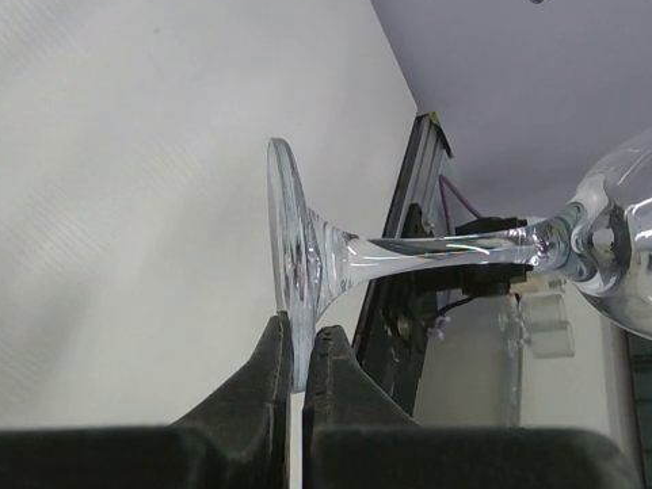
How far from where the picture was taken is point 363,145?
63.3 centimetres

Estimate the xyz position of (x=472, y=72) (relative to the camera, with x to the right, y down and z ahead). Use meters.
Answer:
(0.216, -0.253, 0.786)

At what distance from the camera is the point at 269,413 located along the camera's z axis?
0.272 feet

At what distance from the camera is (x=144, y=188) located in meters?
0.34

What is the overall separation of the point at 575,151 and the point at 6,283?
81.8 centimetres

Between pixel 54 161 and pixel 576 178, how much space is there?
813mm

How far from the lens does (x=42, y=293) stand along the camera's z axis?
27.0cm

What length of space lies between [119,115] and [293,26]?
0.26 metres

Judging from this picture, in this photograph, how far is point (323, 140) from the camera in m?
0.55

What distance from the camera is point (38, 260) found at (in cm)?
27.1

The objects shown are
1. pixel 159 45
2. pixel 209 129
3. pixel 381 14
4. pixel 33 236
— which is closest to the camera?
pixel 33 236

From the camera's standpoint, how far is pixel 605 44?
0.71 metres

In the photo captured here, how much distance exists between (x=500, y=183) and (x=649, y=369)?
6.657 ft

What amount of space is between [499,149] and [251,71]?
0.54 metres

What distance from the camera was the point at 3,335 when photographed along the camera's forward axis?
0.25 metres

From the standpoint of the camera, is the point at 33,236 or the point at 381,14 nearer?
the point at 33,236

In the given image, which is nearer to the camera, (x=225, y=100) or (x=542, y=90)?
(x=225, y=100)

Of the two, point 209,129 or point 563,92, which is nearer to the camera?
point 209,129

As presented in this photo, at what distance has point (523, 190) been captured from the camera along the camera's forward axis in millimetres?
919

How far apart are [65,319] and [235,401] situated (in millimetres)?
224

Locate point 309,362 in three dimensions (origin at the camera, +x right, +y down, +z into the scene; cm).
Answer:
(-0.3, 2.5, 11.1)

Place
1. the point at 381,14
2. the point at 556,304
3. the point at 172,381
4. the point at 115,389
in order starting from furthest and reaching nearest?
the point at 556,304 → the point at 381,14 → the point at 172,381 → the point at 115,389

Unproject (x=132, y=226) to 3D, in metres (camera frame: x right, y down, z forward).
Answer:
(-0.118, -0.010, 0.326)
